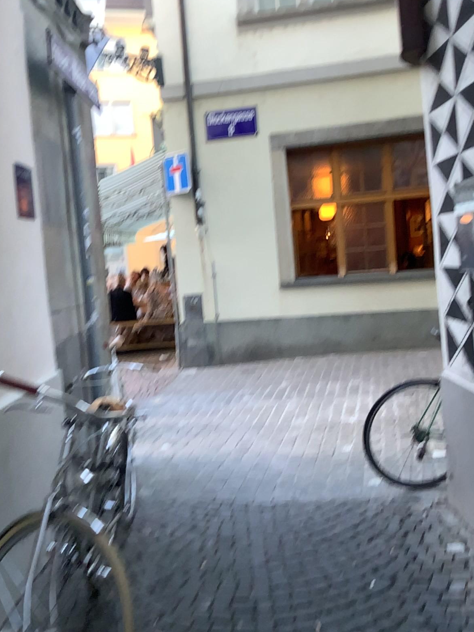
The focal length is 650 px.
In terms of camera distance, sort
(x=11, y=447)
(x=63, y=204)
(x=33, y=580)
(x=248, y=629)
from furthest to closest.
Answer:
(x=63, y=204)
(x=11, y=447)
(x=248, y=629)
(x=33, y=580)

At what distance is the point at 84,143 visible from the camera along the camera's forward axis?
14.8 feet

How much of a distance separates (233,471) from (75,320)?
1507 millimetres

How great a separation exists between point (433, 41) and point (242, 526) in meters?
2.68

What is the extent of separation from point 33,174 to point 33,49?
0.78m

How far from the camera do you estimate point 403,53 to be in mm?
3222

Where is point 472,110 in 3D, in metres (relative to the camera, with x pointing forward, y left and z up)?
(2.68, -0.99, 0.86)

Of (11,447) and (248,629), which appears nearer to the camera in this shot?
(248,629)

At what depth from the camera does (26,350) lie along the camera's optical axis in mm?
3263

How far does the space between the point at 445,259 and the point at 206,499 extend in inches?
80.4

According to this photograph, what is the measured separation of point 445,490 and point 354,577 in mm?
1129

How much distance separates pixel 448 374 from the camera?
321 cm

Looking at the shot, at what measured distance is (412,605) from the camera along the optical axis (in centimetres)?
256

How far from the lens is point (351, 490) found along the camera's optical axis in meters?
3.99

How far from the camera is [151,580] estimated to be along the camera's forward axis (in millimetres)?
2934

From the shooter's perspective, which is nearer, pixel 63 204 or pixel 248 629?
pixel 248 629

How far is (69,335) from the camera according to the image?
13.3ft

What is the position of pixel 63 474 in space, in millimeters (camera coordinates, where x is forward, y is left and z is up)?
(1964, 522, -476)

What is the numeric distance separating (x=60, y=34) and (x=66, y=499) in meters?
3.33

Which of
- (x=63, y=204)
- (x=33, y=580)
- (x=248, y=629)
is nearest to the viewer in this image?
(x=33, y=580)

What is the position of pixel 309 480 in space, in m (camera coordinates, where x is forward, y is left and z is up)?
(4.23, -0.47, -1.06)

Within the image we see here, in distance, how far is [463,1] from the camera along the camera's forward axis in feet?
8.74
